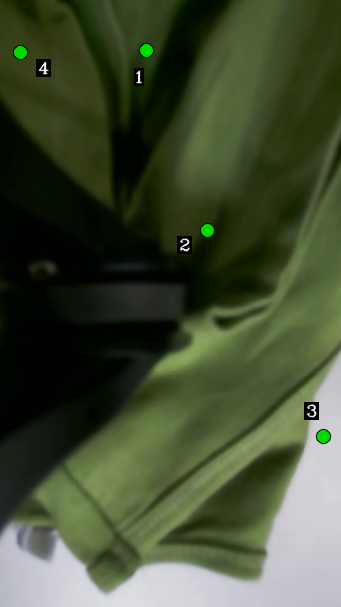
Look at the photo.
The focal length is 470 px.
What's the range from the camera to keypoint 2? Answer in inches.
The z-distance from the camera to keypoint 2 is 5.2 inches.
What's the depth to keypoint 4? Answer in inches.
The photo places keypoint 4 at a depth of 5.0 inches.
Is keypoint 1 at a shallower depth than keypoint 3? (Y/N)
Y
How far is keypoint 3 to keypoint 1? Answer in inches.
The estimated distance from keypoint 1 to keypoint 3 is 5.1 inches.
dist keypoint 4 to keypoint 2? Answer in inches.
The estimated distance from keypoint 2 to keypoint 4 is 2.7 inches.
